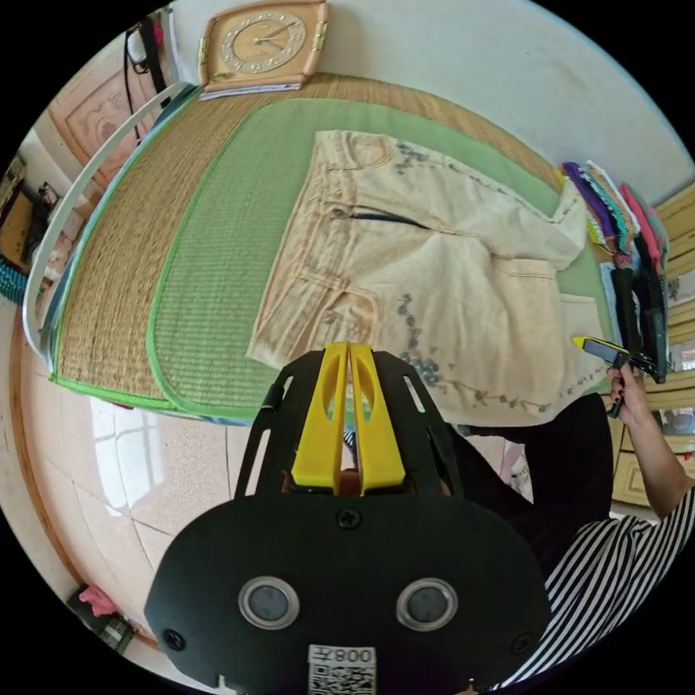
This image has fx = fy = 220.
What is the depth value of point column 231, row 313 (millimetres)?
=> 272 mm
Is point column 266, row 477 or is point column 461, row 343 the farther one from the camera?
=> Point column 461, row 343
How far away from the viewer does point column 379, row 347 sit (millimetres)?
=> 270 mm
